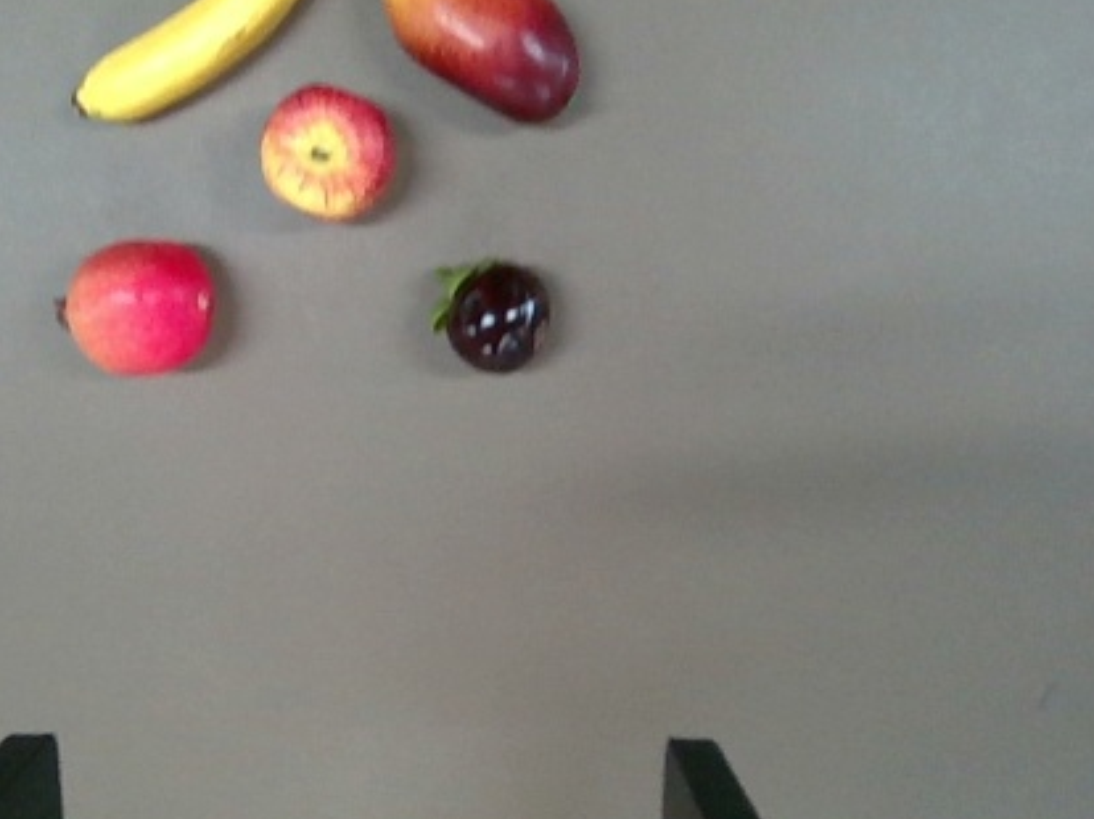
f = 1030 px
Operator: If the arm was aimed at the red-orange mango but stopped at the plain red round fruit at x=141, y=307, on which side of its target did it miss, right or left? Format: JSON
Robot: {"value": "left"}
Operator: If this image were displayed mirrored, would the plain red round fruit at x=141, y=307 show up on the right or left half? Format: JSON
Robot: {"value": "right"}
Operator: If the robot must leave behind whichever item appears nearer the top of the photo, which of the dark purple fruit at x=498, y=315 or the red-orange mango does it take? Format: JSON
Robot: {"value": "the dark purple fruit"}
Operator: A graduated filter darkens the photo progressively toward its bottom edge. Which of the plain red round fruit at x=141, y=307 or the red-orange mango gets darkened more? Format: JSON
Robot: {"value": "the plain red round fruit"}
